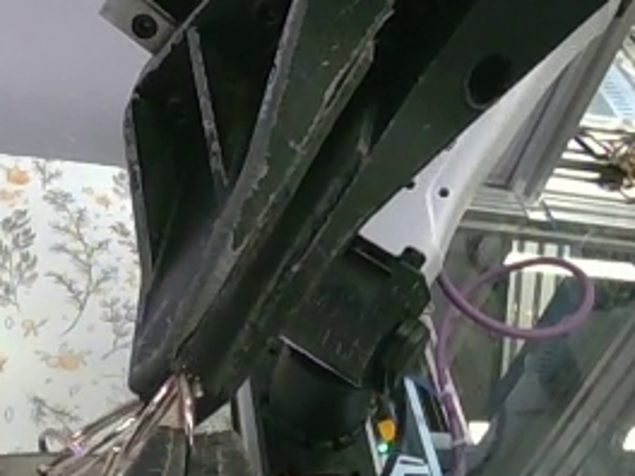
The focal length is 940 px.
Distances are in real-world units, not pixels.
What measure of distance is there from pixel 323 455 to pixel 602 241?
1.365 ft

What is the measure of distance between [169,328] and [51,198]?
1.934 feet

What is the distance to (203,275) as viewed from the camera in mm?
157

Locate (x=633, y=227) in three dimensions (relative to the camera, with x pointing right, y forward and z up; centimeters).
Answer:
(28.9, 90.6, 0.8)

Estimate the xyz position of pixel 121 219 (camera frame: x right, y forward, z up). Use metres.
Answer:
(-0.152, 0.716, 0.014)

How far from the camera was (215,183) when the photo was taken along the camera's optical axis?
17.0 centimetres

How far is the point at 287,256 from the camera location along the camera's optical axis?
162mm

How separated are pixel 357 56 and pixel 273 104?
1.7 cm

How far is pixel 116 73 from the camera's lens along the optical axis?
774 mm

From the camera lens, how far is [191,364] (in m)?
0.155

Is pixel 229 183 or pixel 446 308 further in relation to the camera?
pixel 446 308

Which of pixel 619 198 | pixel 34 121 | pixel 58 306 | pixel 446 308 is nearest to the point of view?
pixel 58 306

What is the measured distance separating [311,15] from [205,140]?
0.102ft

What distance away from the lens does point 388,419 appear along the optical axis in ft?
2.073

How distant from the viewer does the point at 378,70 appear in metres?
0.173

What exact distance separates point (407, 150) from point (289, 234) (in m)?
0.027

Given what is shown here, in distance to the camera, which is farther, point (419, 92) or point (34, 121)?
point (34, 121)

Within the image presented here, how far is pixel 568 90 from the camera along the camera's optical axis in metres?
0.840

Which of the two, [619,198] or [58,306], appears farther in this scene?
[619,198]

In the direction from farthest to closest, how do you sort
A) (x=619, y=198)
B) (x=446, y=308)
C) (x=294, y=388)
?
(x=619, y=198) > (x=446, y=308) > (x=294, y=388)

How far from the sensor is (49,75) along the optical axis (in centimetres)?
76.4

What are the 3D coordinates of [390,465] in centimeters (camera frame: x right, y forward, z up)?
(4.4, 57.2, -13.9)

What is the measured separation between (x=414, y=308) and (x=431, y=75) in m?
0.351
